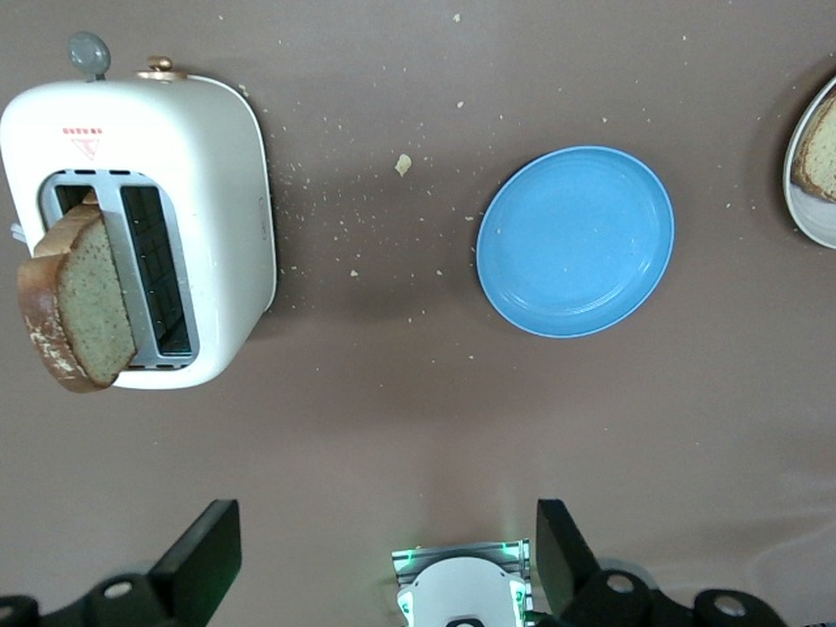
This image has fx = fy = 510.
The plate at 576,234 gets reached by a sideways scan starting at the image centre if the scan goes which way, left or right?
Right
Mirror this picture across its vertical midline: is the toaster now right or left of centre?
Right
To back away from the toaster, should the gripper move toward the right or left side of the image?
Right
